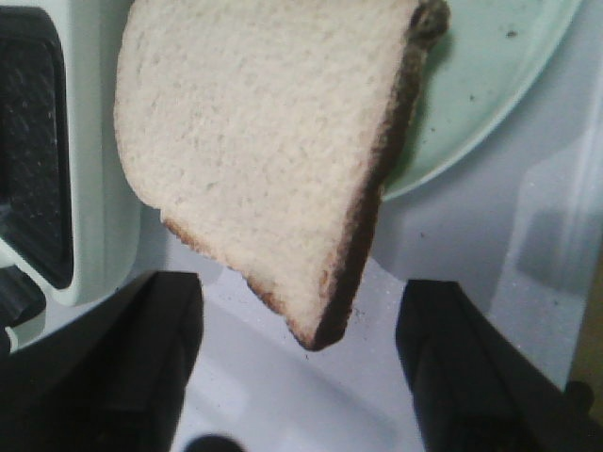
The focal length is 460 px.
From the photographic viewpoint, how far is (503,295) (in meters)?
0.154

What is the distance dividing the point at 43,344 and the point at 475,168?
0.430 feet

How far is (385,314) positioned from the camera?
18.6 cm

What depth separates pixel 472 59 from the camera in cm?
14.5

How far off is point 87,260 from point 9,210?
10.4cm

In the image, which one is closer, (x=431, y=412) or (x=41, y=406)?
(x=41, y=406)

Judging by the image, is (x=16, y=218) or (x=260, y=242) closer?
(x=260, y=242)

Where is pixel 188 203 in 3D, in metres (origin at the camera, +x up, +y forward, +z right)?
(0.001, 0.188, -0.046)

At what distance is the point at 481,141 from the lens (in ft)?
0.496

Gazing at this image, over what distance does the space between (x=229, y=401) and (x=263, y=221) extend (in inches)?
5.88

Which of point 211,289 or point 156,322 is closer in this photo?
point 156,322

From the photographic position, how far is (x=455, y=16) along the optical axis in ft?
0.483

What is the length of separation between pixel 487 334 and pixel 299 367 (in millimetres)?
147

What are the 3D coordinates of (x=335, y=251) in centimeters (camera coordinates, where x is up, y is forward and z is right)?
(-1.4, 14.1, 1.0)

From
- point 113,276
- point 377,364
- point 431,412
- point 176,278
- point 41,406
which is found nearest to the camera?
point 41,406

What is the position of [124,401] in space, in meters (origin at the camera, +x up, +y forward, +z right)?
(-0.030, 0.070, -0.027)

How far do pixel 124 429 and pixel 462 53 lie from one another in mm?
137

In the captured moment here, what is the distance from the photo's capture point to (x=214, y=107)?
172 millimetres

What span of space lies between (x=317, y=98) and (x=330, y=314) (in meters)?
0.068

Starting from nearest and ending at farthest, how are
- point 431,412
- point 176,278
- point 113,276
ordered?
point 431,412 < point 176,278 < point 113,276

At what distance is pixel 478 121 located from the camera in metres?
0.141

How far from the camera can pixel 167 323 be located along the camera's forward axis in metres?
0.091

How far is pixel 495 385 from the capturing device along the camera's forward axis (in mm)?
77
